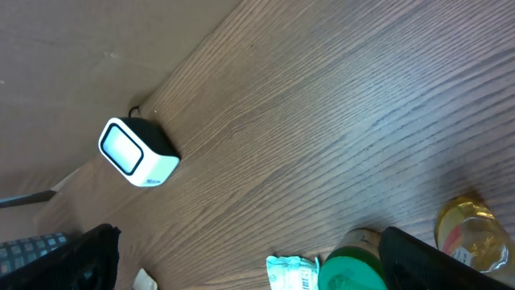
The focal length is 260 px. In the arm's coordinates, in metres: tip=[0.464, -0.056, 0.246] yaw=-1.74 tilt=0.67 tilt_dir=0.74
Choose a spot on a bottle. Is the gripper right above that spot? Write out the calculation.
Bottle: pixel (472, 238)
Where the gripper would land: (368, 167)
Error right in the picture ~ 0.088 m
Error up in the picture ~ -0.041 m
Picture right, in the arm's axes = (cos(yaw), sin(yaw)) = (cos(-1.74), sin(-1.74)) = (-0.168, -0.986)
Picture up, in the arm's axes = (-sin(yaw), cos(yaw)) = (0.986, -0.168)
Move = error right * picture right + error up * picture up = 0.088 * (-0.168, -0.986) + (-0.041) * (0.986, -0.168) = (-0.055, -0.080) m
Target = tip + move = (0.464, -0.056) + (-0.055, -0.080) = (0.409, -0.136) m
Distance to move = sqrt((-0.055)**2 + (-0.080)**2) = 0.097 m
Lined up (within 0.02 m)? 0.097 >= 0.02, so no
